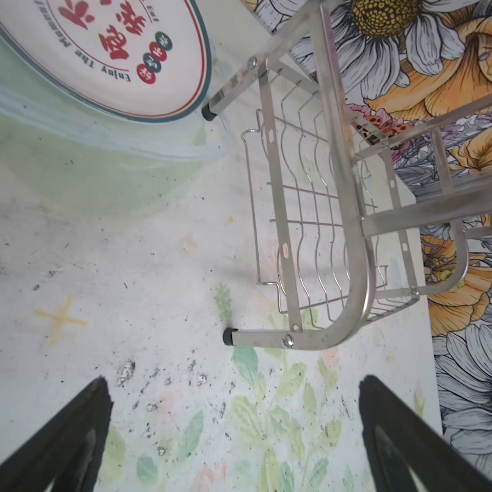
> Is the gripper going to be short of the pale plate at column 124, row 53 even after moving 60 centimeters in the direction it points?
No.
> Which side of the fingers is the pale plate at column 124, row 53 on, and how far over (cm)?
Left: 10.5 centimeters.
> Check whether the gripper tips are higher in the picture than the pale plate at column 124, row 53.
No.
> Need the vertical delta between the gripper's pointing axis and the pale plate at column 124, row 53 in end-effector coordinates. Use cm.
Up: 11.5 centimeters.
